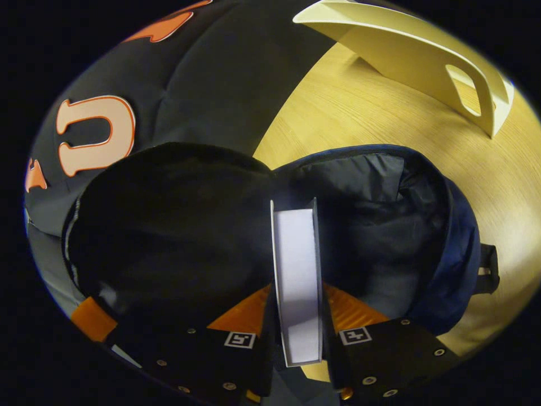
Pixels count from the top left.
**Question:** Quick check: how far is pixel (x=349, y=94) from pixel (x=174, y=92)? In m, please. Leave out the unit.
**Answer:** 0.384

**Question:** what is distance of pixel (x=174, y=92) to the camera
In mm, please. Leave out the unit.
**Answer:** 299

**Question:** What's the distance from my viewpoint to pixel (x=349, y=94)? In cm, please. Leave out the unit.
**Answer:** 24.4

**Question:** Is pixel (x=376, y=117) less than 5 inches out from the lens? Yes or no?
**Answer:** no

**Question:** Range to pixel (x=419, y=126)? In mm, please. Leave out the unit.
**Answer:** 146

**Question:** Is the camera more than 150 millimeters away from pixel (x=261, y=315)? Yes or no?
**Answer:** no

